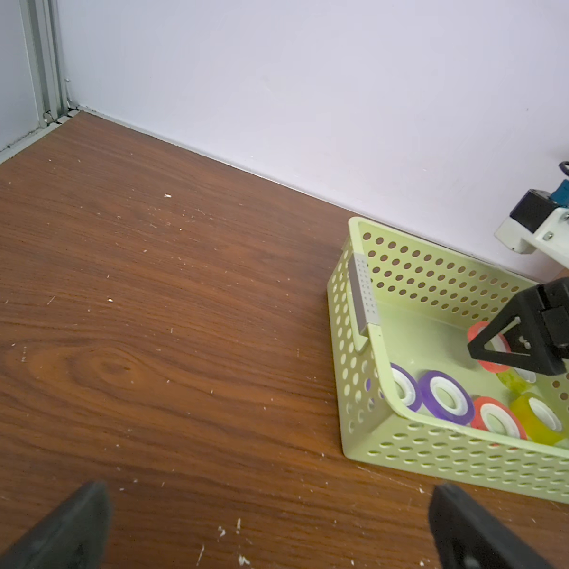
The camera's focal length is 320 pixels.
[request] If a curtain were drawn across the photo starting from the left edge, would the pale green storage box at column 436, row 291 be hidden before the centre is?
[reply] No
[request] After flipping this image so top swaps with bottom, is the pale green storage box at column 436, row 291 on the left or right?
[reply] Right
